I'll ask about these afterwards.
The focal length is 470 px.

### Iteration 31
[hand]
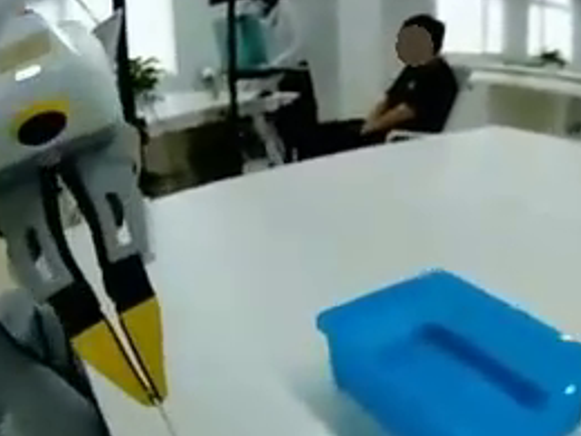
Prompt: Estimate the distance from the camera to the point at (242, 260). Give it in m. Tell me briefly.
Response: Estimated at 0.56 metres.

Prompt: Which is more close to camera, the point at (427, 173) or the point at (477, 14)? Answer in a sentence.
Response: The point at (427, 173) is in front.

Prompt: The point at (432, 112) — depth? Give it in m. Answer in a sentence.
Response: Its depth is about 2.11 metres.


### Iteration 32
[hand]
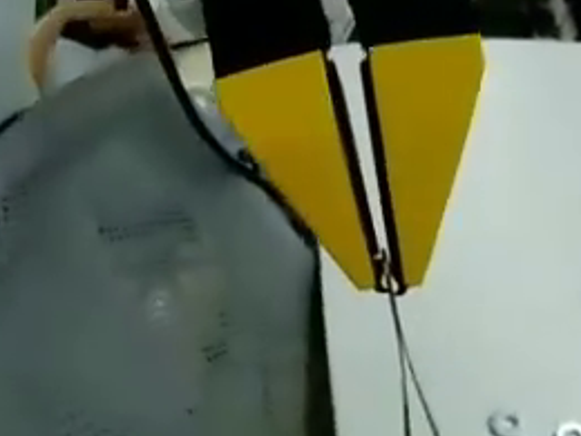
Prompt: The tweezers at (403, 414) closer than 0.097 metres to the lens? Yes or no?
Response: No

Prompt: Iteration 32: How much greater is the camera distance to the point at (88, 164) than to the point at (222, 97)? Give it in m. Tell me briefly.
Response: Something like 0.10 metres.


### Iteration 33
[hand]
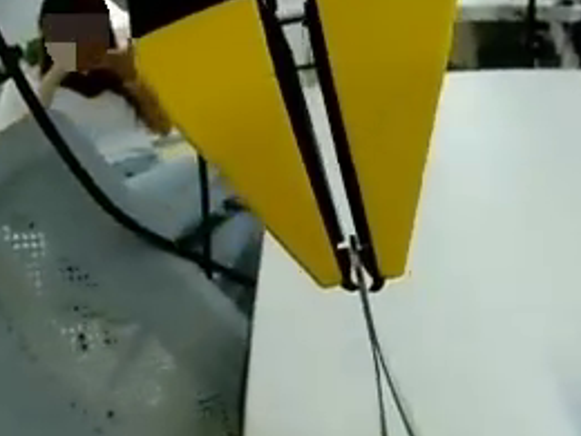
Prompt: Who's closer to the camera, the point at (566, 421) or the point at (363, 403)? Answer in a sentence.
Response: I'd say the point at (566, 421).


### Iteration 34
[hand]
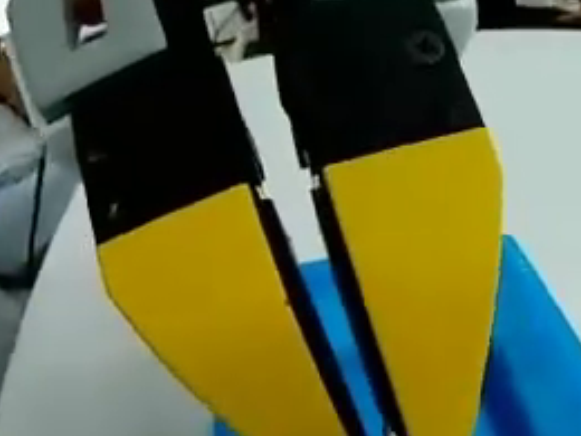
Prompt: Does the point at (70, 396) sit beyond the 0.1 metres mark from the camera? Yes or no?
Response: Yes

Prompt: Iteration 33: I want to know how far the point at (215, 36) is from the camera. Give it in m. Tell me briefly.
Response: Somewhere near 0.06 metres.


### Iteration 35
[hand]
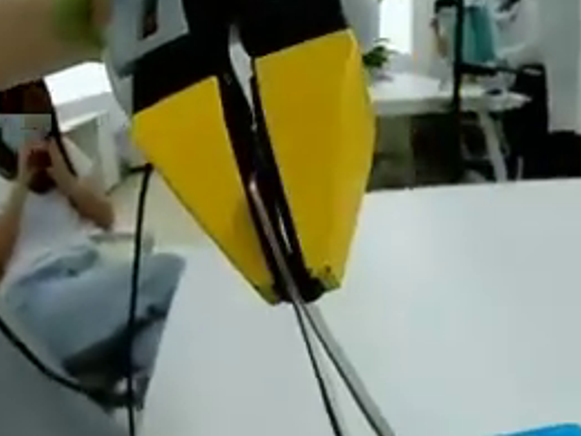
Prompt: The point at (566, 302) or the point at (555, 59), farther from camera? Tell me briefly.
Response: Looks like the point at (555, 59).

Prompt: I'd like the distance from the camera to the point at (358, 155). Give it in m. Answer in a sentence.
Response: I'd estimate 0.08 metres.

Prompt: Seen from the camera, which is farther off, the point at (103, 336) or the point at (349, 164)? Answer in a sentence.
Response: I think the point at (103, 336).

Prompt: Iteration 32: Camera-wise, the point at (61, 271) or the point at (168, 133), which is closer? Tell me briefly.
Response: Should be the point at (61, 271).

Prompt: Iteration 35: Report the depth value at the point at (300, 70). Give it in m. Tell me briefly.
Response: About 0.09 metres.

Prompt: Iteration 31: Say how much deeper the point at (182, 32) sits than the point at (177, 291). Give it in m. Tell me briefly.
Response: Approximately 3.47 metres.

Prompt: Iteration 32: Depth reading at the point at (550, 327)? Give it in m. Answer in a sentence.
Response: That's 0.20 metres.

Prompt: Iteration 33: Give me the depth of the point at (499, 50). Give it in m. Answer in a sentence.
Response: The camera is 2.36 metres from the point at (499, 50).

